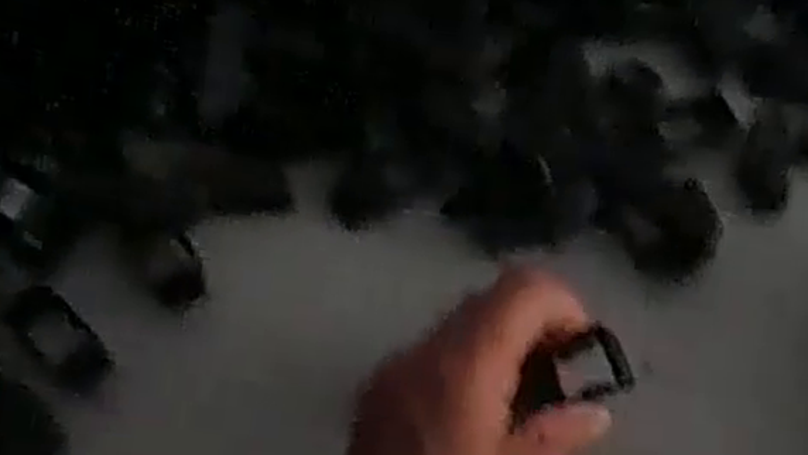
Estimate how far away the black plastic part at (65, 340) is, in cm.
39.4
